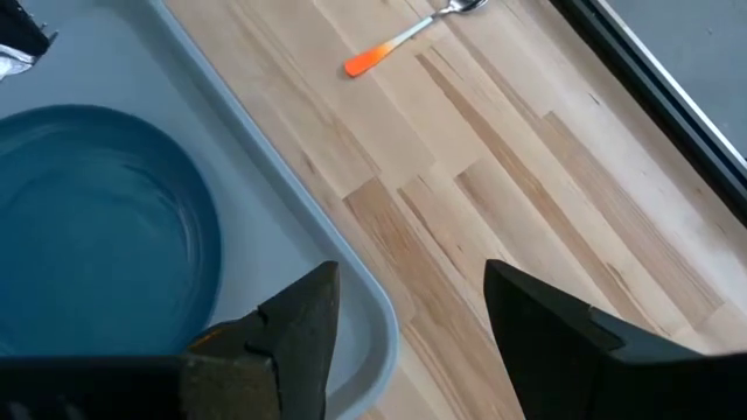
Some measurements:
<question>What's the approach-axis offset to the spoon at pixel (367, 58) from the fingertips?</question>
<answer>28.6 cm</answer>
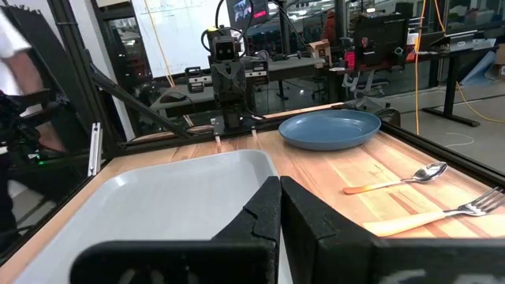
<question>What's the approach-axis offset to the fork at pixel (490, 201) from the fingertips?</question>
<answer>20.6 cm</answer>
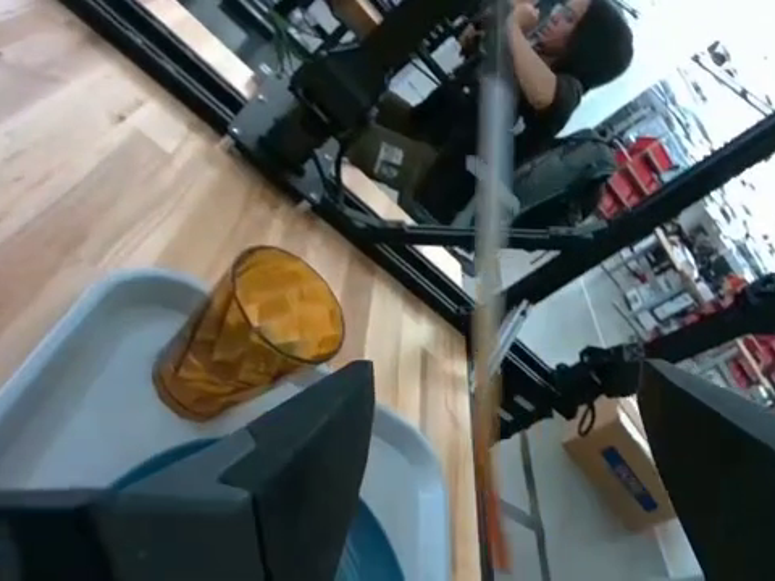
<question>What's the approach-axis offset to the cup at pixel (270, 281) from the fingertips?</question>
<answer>25.5 cm</answer>
